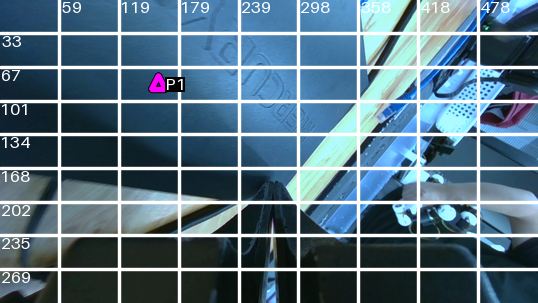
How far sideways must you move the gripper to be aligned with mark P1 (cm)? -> left: 2.7
